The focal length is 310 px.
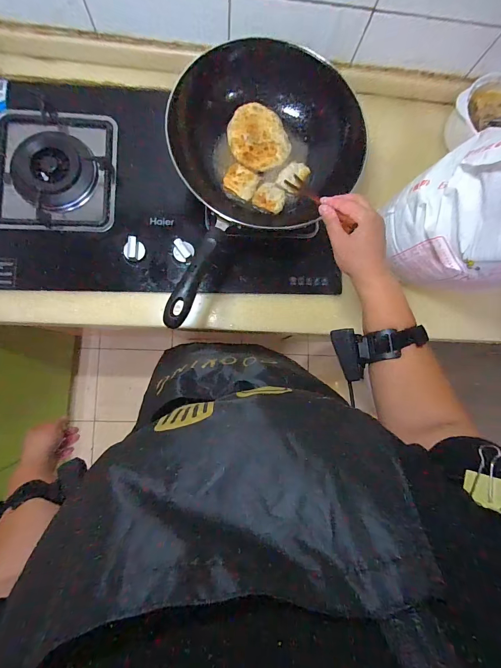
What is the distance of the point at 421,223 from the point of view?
0.480m

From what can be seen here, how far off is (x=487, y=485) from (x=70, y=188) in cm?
73.4

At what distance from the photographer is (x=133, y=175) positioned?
60.8cm

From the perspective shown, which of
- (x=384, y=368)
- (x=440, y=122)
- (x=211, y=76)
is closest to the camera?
(x=384, y=368)

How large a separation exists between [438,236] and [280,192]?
278 millimetres

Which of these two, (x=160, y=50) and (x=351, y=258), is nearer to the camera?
(x=351, y=258)

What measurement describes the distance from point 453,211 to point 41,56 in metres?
0.825

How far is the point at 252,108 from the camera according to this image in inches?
22.78

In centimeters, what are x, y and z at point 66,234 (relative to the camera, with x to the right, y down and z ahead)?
(-34.9, -19.0, 59.5)

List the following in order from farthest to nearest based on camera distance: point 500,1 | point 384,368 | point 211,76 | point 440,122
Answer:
point 440,122 > point 500,1 > point 211,76 > point 384,368

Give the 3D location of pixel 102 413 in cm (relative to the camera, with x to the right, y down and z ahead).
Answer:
(-61.7, 33.1, 130.8)

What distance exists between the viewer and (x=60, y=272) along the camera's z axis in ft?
1.940

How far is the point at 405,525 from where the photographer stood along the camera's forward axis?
0.217 metres

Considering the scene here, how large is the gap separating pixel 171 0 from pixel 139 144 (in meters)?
0.255

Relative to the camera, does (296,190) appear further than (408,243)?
Yes

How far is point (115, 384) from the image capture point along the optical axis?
4.372 ft

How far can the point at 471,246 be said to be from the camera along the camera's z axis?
0.400m

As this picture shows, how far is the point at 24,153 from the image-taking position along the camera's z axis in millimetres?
589

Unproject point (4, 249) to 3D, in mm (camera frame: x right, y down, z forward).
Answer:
(-456, -157, 583)

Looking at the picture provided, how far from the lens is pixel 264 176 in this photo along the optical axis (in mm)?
586

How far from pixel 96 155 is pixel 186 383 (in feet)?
1.668

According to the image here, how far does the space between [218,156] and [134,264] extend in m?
0.250

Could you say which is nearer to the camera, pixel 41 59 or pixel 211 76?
pixel 211 76
